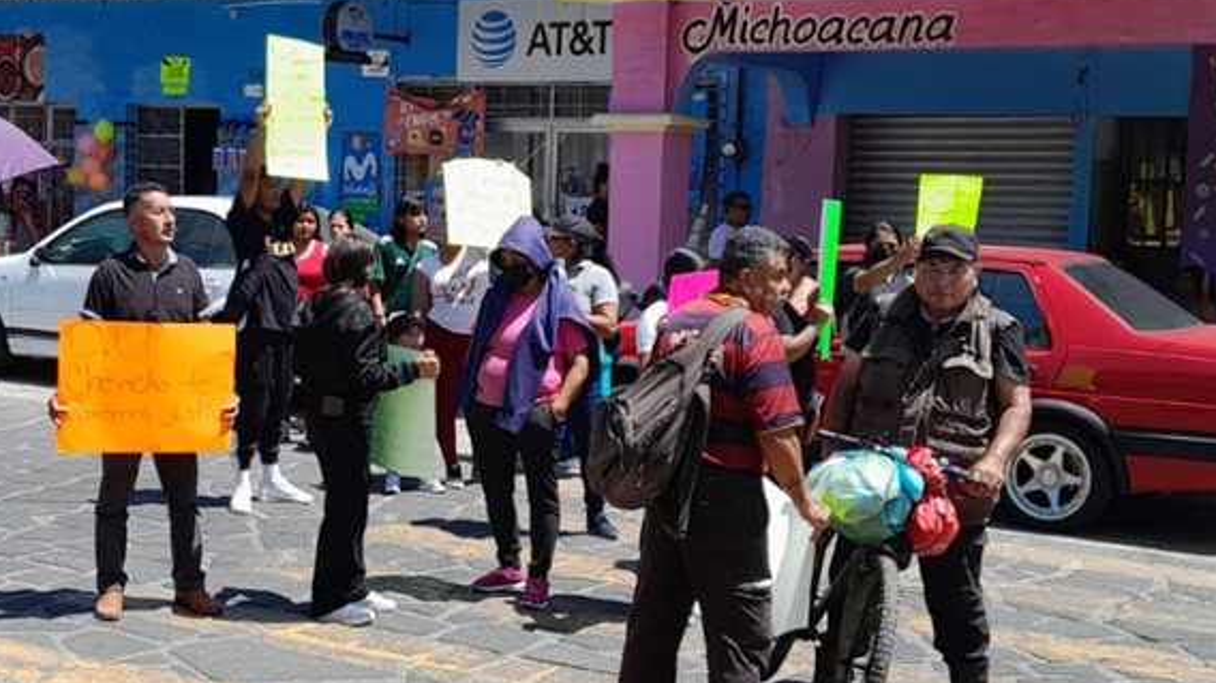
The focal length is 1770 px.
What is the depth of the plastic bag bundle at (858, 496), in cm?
558.2
